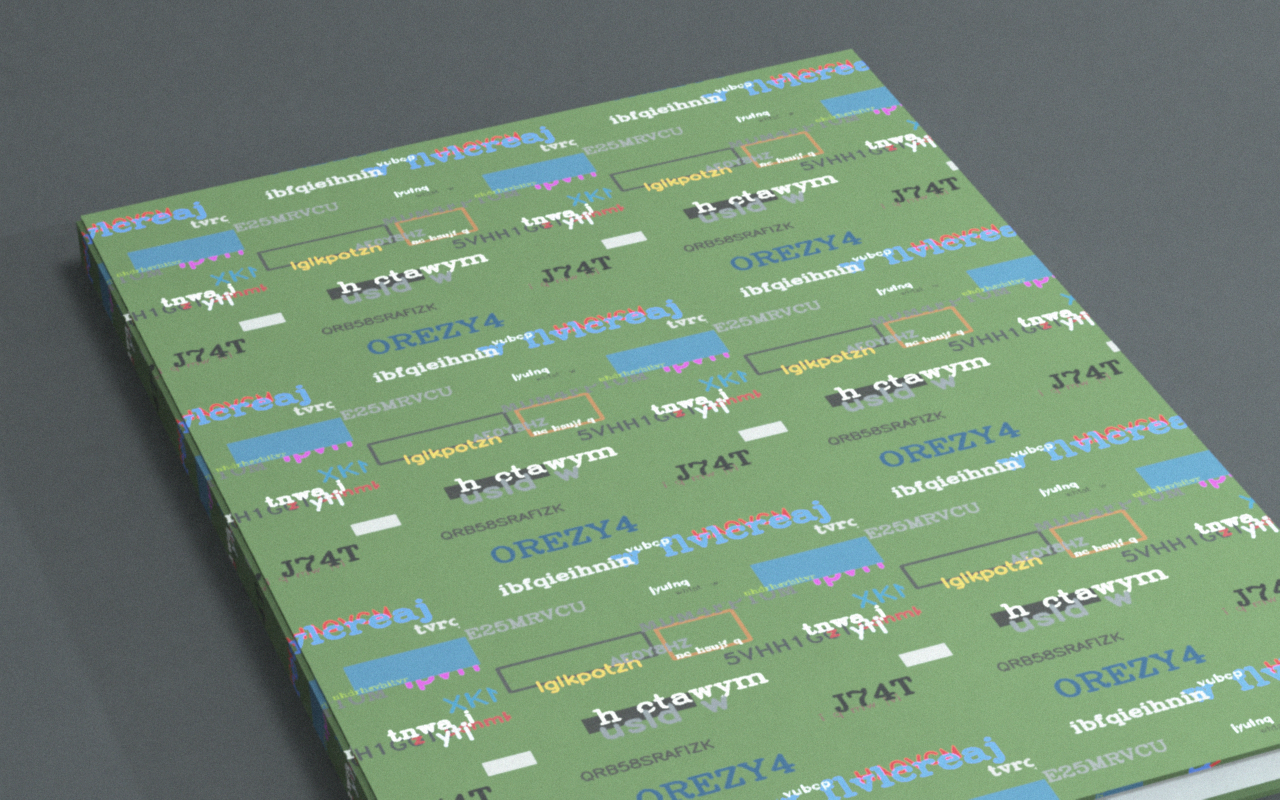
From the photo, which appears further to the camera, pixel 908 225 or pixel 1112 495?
pixel 908 225

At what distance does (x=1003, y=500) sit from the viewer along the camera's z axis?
67.4 cm

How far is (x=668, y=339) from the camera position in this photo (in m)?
0.720

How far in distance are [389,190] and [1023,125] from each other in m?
0.126

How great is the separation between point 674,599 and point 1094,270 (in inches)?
5.35

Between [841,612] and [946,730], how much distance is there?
3.4 cm

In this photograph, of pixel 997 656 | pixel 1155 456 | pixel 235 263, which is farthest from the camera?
pixel 235 263

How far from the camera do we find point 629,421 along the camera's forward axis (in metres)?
0.698

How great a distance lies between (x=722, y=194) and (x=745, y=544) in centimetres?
11.3

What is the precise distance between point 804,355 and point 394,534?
8.5 centimetres

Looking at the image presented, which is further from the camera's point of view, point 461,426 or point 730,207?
point 730,207

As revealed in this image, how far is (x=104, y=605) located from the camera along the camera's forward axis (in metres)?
0.677

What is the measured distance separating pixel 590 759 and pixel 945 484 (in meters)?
0.091

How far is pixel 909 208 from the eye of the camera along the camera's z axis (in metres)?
0.754

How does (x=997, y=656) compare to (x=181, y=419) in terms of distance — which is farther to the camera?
(x=181, y=419)

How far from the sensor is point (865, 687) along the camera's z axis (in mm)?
633

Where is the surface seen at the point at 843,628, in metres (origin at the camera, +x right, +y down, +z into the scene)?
(0.032, 0.036, 0.646)

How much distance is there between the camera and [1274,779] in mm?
624

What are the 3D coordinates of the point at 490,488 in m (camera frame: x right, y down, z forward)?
(-0.025, 0.015, 0.683)

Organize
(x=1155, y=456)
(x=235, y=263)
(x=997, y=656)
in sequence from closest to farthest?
(x=997, y=656) → (x=1155, y=456) → (x=235, y=263)

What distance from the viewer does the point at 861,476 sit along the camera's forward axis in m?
0.682

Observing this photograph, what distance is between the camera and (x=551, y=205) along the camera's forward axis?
2.494 feet

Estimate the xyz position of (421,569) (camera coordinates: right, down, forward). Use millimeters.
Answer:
(-35, 27, 665)
